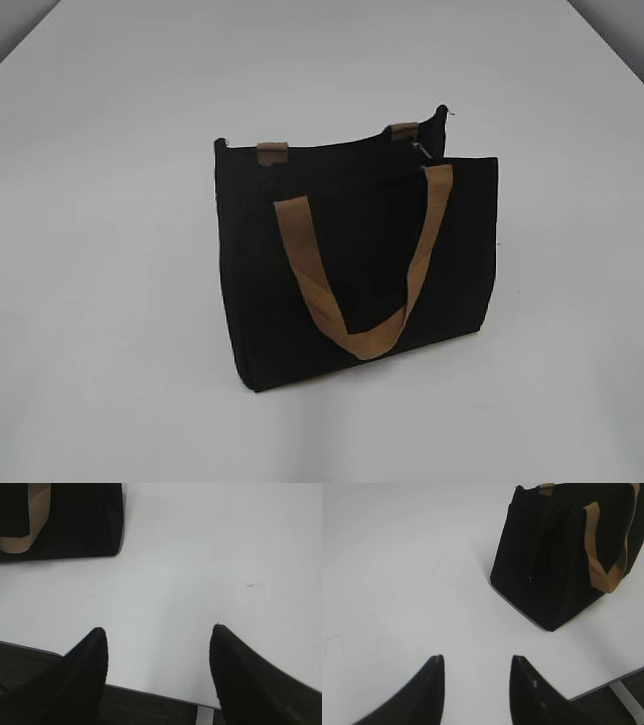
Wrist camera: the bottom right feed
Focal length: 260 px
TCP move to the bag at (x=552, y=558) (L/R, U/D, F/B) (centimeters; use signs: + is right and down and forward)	10.5, -0.5, 26.5
